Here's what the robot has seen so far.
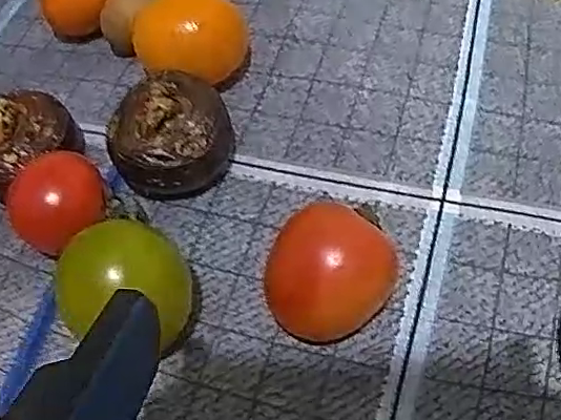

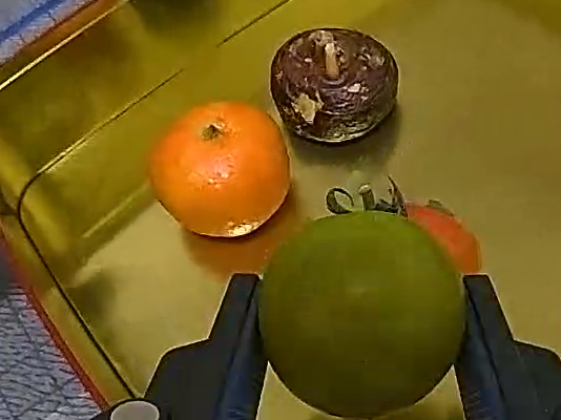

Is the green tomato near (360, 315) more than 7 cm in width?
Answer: nope
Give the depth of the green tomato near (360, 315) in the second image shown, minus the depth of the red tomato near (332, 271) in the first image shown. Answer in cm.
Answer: -5 cm
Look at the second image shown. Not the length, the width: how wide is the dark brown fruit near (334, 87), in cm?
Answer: ~4 cm
